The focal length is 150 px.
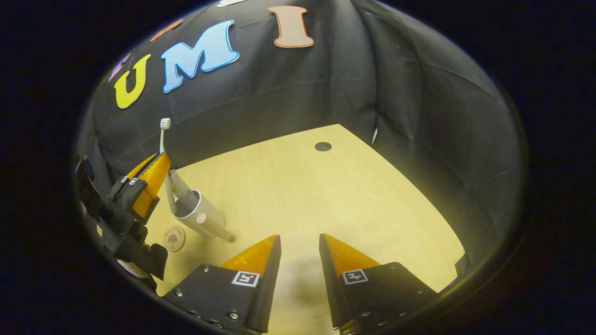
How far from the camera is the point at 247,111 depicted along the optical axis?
1.597ft

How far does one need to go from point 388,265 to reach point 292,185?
0.305m

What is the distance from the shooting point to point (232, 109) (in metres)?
0.463

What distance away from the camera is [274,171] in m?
0.408

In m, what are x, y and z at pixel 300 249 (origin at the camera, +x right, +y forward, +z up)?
(0.003, 0.236, -0.161)

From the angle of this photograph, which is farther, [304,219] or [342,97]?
[342,97]

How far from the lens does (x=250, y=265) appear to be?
3.34 inches

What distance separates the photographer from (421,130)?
40.2 cm

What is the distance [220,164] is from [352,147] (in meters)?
0.455

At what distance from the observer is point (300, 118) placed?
1.850ft

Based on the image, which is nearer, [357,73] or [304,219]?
[304,219]

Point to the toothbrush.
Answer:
(165, 123)

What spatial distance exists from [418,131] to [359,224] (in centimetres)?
47.0

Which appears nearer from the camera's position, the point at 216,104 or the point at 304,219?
the point at 304,219

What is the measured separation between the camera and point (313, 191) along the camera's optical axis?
33.9 cm

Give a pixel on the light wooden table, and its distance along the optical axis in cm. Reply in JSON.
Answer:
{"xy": [335, 195], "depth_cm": 32.2}

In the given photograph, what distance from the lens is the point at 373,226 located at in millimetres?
250

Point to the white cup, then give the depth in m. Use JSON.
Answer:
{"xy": [198, 215], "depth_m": 0.216}

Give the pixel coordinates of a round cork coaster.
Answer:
[173, 238]

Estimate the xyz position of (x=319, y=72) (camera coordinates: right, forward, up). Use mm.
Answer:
(81, 460, 437)

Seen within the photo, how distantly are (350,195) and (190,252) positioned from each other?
409mm

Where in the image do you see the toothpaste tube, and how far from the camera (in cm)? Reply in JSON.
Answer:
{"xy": [179, 186], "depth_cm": 21.3}
